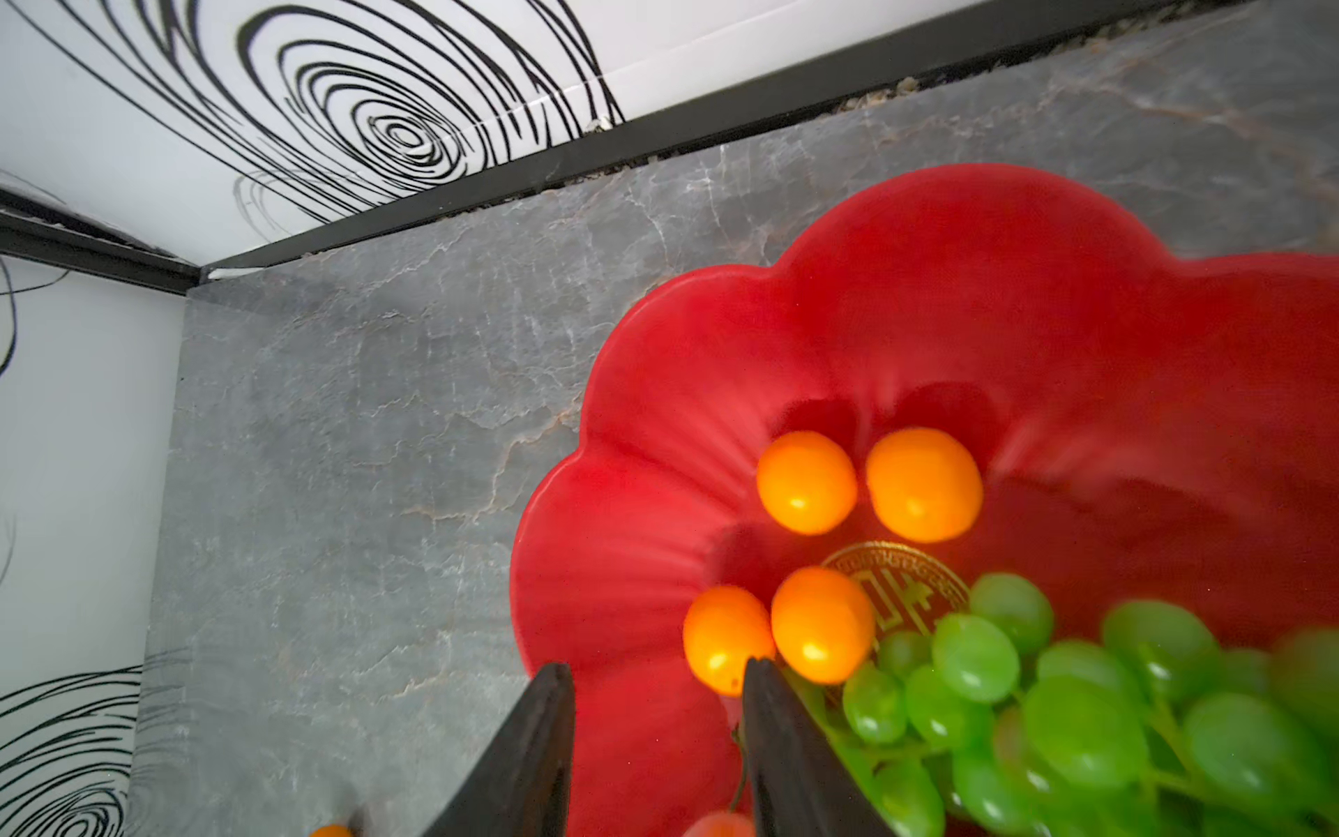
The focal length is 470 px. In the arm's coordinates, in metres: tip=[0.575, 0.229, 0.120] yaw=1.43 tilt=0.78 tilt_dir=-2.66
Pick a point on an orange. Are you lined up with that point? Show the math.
Orange: pixel (923, 475)
Going straight down, the gripper lands at: (777, 590)
Error right in the image: about 0.051 m
Error up in the image: about 0.040 m
Image right, in the arm's axes = (cos(yaw), sin(yaw)) = (cos(1.43), sin(1.43)) = (0.140, 0.990)
Image up, in the arm's axes = (-sin(yaw), cos(yaw)) = (-0.990, 0.140)
Move = error right * image right + error up * image up = 0.051 * (0.140, 0.990) + 0.040 * (-0.990, 0.140) = (-0.032, 0.056) m
Target = tip + move = (0.575, 0.229) + (-0.032, 0.056) = (0.543, 0.285) m
Distance to move = sqrt((-0.032)^2 + 0.056^2) = 0.064 m
Lined up (within 0.02 m)? 0.064 >= 0.02, so no
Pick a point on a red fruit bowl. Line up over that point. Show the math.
Red fruit bowl: pixel (978, 306)
Going straight down, the gripper lands at: (777, 590)
Error right in the image: about 0.068 m
Error up in the image: about 0.083 m
Image right, in the arm's axes = (cos(yaw), sin(yaw)) = (cos(1.43), sin(1.43)) = (0.140, 0.990)
Image up, in the arm's axes = (-sin(yaw), cos(yaw)) = (-0.990, 0.140)
Move = error right * image right + error up * image up = 0.068 * (0.140, 0.990) + 0.083 * (-0.990, 0.140) = (-0.073, 0.079) m
Target = tip + move = (0.575, 0.229) + (-0.073, 0.079) = (0.502, 0.308) m
Distance to move = sqrt((-0.073)^2 + 0.079^2) = 0.108 m
Already lined up (within 0.02 m)? 0.108 >= 0.02, so no
